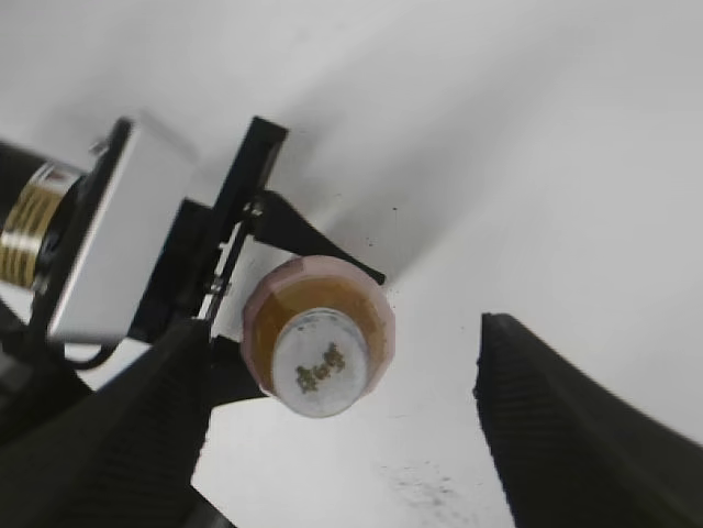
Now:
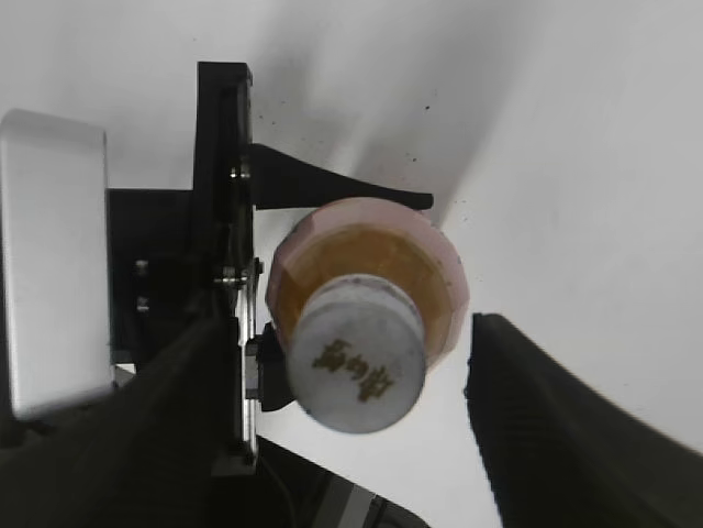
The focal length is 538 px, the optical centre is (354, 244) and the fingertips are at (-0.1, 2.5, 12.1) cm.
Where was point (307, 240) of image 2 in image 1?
[297, 275]
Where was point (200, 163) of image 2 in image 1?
[226, 191]
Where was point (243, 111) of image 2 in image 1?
[270, 162]
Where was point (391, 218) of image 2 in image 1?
[360, 281]
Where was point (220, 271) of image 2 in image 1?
[211, 278]
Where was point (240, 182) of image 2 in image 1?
[248, 215]
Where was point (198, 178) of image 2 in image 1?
[220, 202]
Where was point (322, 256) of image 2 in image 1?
[305, 290]
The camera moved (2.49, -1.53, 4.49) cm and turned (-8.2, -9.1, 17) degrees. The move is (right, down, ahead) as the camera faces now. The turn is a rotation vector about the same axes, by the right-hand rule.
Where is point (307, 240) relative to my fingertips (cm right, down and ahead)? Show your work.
Match in image 1: (297, 275)
Lens distortion: small
Corrected for the turn = (297, 275) rotated by (8.2, 9.1, -17) degrees = (382, 202)
Disparity in x = 382 - 307 = 75 px
Pixels from centre = 382 - 354 = 28 px
Depth = (focal length * move right - pixels from centre * move ahead) / disparity = (538 * 2.49 - 28 * 4.49) / 75 = (1339.62 - 125.72) / 75 = 1213.9 / 75 = 16.2 cm
Right of the camera = (x - centre x) * depth / focal length = (307 - 354) * 16.2 / 538 = -1.4 cm
Down from the camera = (y - centre y) * depth / focal length = (240 - 244) * 16.2 / 538 = -0.1 cm
Offset = (right, down, depth) - fingertips = (-1.4, -0.1, 16.2) - (-0.1, 2.5, 12.1) = (-1.3, -2.6, 4.1) cm
Would the fingertips close on that exact spot? no
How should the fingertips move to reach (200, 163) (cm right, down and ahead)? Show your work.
Match in image 1: (226, 191)
Lens distortion: small
Corrected for the turn = (226, 191) rotated by (8.2, 9.1, -17) degrees = (290, 143)
Disparity in x = 290 - 200 = 90 px
Pixels from centre = 290 - 354 = -64 px
Depth = (focal length * move right - pixels from centre * move ahead) / disparity = (538 * 2.49 - (-64) * 4.49) / 90 = (1339.62 - (-287.36)) / 90 = 1626.98 / 90 = 18.1 cm
Right of the camera = (x - centre x) * depth / focal length = (200 - 354) * 18.1 / 538 = -5.2 cm
Down from the camera = (y - centre y) * depth / focal length = (163 - 244) * 18.1 / 538 = -2.7 cm
Offset = (right, down, depth) - fingertips = (-5.2, -2.7, 18.1) - (-0.1, 2.5, 12.1) = (-5.1, -5.2, 6.0) cm
Would the fingertips close on that exact spot? no
